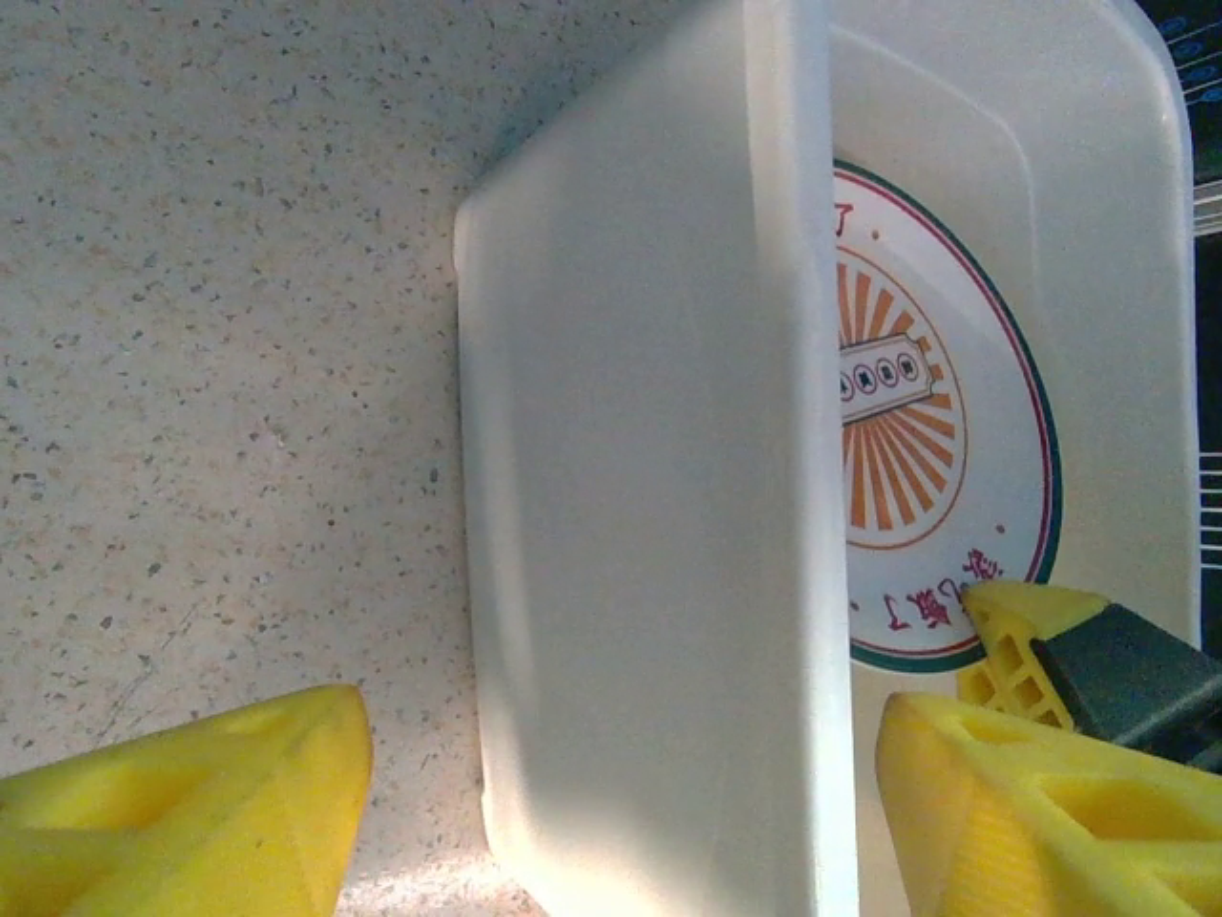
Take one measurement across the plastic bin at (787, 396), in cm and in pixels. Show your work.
Physical size ≈ 26.4 cm
Edge pixels: (466, 464), (1193, 451)
Size in the image = √((1193 − 466)² + (464 − 451)²) = 727 px
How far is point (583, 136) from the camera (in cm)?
20.5
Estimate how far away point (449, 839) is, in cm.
28.1
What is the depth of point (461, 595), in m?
0.285
